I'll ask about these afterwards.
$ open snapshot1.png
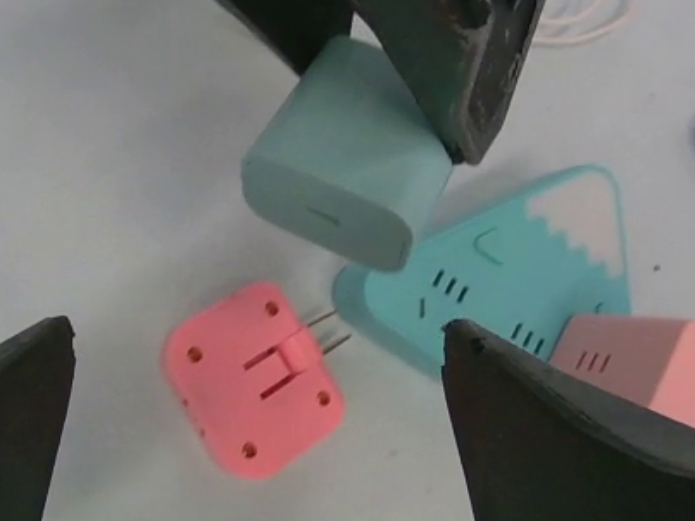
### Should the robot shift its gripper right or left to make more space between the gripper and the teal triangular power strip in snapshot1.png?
left

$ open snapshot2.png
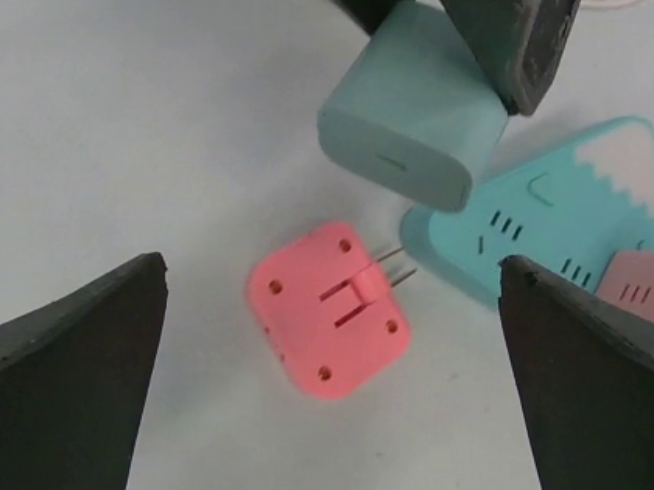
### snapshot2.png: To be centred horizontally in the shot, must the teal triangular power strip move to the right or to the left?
left

